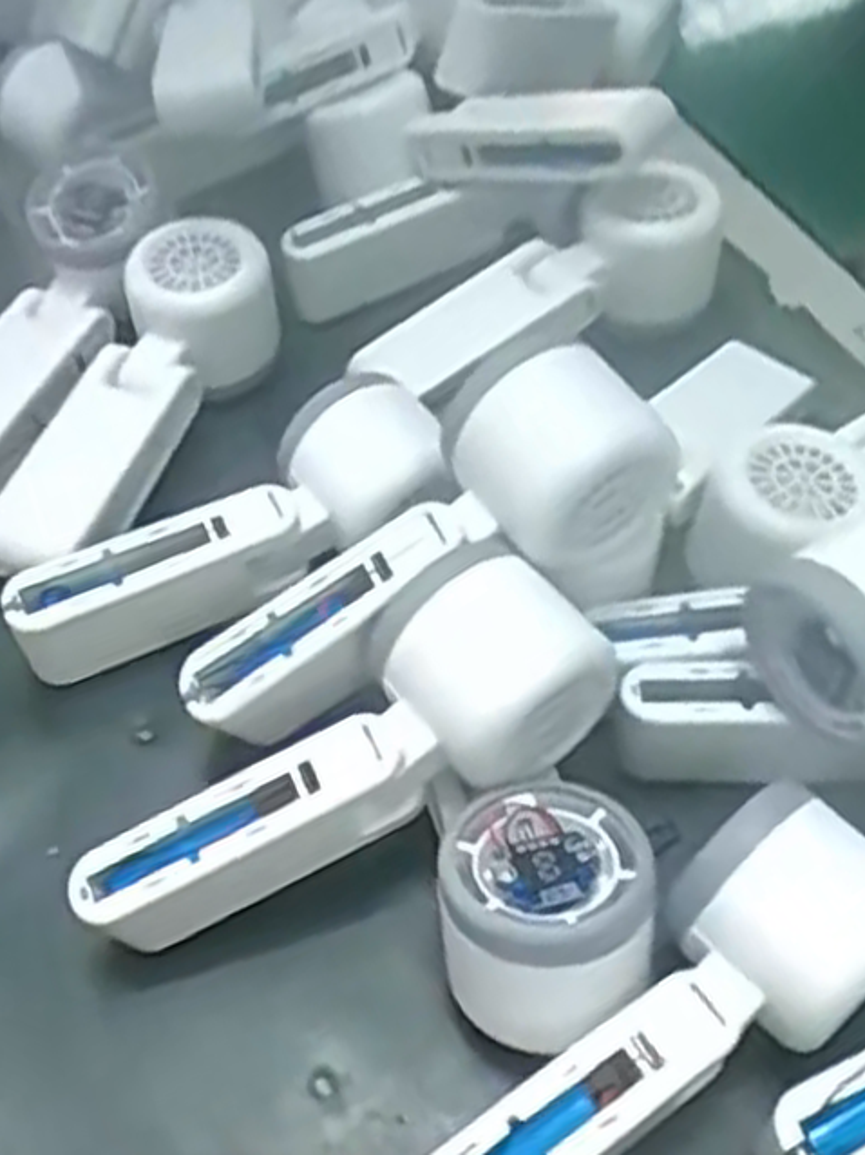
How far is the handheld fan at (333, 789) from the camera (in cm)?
37.6
